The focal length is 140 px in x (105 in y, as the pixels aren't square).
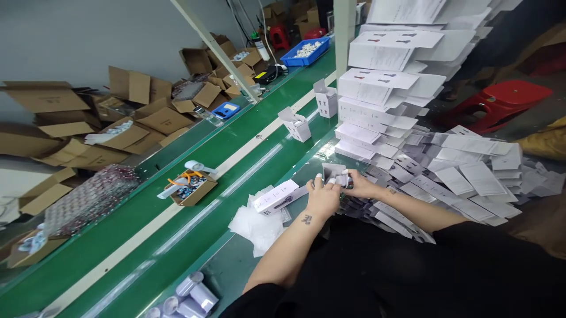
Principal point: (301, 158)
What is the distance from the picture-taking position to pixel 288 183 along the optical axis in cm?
59.5

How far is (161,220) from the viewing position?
0.71 metres

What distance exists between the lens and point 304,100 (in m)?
0.94

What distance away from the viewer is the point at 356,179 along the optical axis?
1.348ft

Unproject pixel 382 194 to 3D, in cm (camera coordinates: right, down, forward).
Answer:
(22.3, 13.2, 38.2)

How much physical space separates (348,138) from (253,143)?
21.79 inches

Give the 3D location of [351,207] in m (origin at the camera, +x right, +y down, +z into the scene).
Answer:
(0.386, 0.513, 1.091)

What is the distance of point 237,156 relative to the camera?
83.1 centimetres

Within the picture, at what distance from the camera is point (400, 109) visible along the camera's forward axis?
0.43 meters

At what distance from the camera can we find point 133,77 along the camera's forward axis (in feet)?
6.37

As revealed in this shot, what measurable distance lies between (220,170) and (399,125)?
883 millimetres

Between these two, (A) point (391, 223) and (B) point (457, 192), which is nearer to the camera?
(B) point (457, 192)

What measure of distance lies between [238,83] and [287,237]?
1179 millimetres

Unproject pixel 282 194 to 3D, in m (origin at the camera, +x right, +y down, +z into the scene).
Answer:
(-0.077, 0.190, 0.549)

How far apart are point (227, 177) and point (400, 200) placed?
0.83 meters

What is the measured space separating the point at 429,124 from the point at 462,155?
4.514 ft

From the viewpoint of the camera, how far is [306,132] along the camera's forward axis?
707 mm

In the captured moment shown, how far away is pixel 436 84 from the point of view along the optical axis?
1.113 ft

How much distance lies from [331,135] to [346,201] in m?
0.67
